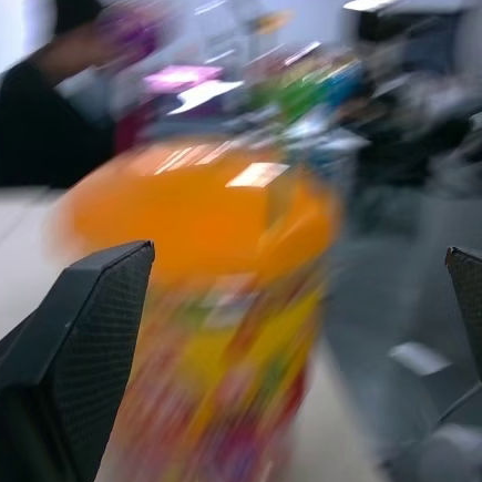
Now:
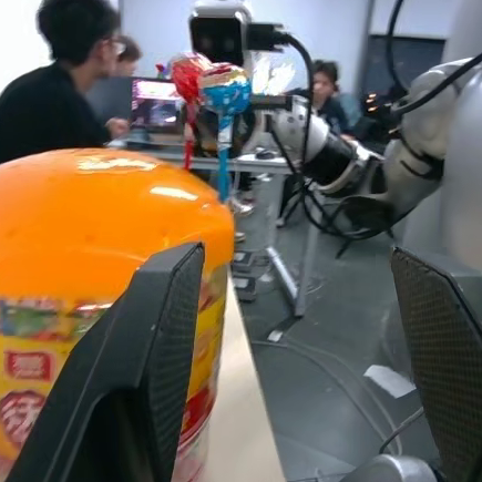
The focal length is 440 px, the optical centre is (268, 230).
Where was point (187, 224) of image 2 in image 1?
[301, 220]
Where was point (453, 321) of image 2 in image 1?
on the gripper
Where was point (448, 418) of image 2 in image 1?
on the gripper
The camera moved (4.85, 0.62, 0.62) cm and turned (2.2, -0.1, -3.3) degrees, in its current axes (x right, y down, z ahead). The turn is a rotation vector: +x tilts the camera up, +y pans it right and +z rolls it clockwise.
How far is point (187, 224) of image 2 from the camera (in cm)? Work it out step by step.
Same point in image 1: (301, 220)
Lens distortion: small
Without the rotation = (301, 220) rotated by (-2.2, 0.1, 3.3) degrees = (302, 239)
Parallax in x = 302 - 187 = 115 px
Pixels from centre = 302 - 268 = 34 px
Depth = (focal length * move right - pixels from centre * move ahead) / parallax = (440 * 4.85 - 34 * 0.62) / 115 = (2134 - 21.08) / 115 = 2112.92 / 115 = 18.4 cm
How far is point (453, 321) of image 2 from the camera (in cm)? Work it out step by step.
Same point in image 1: it moves with the camera, so can't triangulate
Depth by eye ~ 7.3 cm
